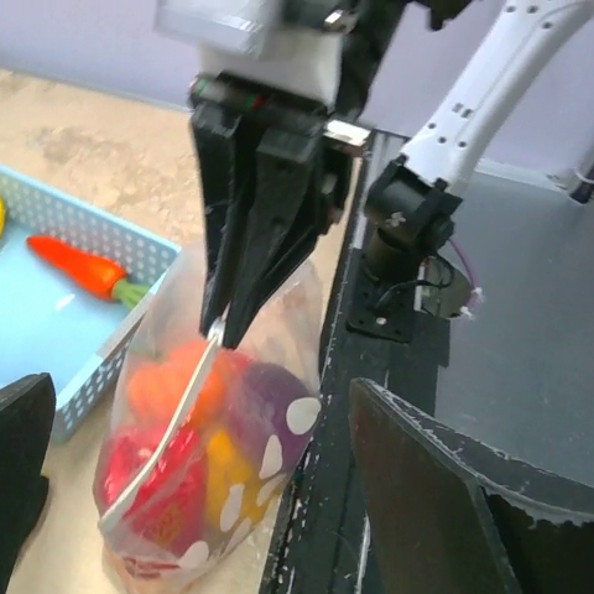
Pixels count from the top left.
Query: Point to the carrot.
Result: (81, 266)
